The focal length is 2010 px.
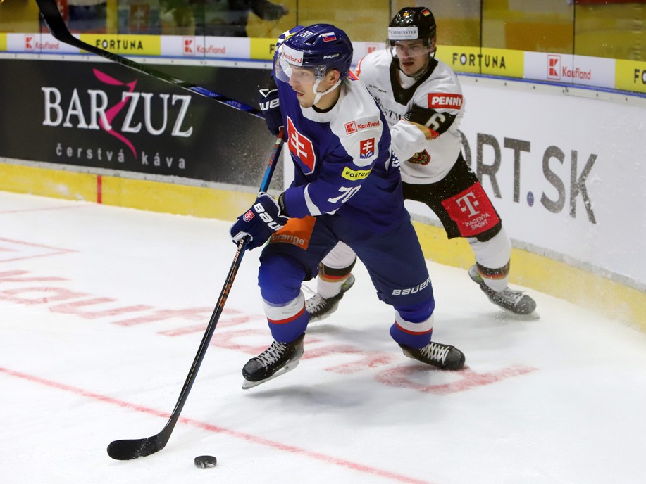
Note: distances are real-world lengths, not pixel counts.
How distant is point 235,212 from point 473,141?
2.63m

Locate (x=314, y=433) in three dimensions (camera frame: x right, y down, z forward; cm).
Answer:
(-2, 51, 537)

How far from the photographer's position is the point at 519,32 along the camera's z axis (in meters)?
9.45

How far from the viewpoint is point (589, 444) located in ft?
17.3

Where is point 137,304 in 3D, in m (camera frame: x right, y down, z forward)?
(-0.76, 0.25, 8.19)

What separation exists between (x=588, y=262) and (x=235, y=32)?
4.27m

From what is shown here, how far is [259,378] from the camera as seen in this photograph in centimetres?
601

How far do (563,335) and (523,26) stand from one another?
2.35m

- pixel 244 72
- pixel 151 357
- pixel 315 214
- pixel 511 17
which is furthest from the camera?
pixel 244 72

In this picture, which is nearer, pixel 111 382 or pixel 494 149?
pixel 111 382

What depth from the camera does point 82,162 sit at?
13.3 m

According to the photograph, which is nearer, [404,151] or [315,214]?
[315,214]

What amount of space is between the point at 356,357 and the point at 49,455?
6.99 feet

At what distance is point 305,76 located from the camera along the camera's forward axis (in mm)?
5348

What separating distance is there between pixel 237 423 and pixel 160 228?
6138mm

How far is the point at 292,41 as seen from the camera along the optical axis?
5.32 meters

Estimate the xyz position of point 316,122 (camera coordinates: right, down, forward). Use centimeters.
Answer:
(-2, -33, 552)

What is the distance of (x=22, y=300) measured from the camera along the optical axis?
8210mm

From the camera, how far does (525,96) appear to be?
901 centimetres

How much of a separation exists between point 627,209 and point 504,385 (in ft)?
4.96

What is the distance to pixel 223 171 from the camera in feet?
39.4

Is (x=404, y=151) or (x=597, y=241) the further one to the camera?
(x=597, y=241)

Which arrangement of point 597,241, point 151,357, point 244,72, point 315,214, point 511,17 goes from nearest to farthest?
point 315,214
point 151,357
point 597,241
point 511,17
point 244,72
